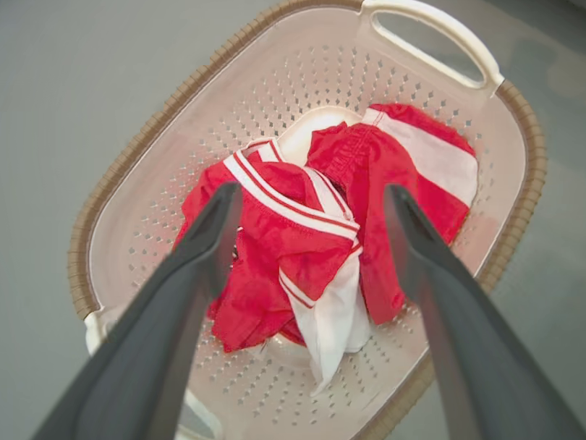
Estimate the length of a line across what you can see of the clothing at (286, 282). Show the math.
Actual size ≈ 20.0 cm
Endpoints: (238, 153), (325, 385)
Apparent size = sqrt((325 - 238)^2 + (385 - 153)^2) = 248 px
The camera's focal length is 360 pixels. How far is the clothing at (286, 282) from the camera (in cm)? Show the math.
Distance from the camera = focal length * actual size / apparent size = 360 * 20.0 / 248 = 29.0 cm
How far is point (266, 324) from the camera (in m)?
0.299
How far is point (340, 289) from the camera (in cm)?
28.5
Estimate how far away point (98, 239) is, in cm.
23.4
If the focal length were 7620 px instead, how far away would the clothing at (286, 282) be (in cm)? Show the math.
Distance from the camera = focal length * actual size / apparent size = 7620 * 20.0 / 248 = 614.5 cm
